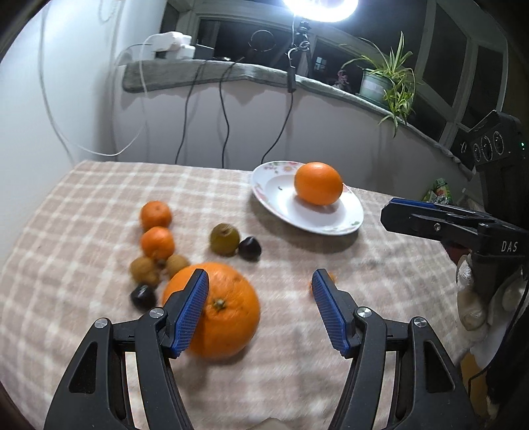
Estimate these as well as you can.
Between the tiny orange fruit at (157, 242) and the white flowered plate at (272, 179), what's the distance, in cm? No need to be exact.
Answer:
Approx. 21 cm.
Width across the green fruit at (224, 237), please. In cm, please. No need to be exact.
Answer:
Approx. 3 cm.
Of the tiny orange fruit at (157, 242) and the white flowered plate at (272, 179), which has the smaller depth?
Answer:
The tiny orange fruit.
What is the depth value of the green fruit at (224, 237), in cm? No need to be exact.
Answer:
Approx. 20 cm.
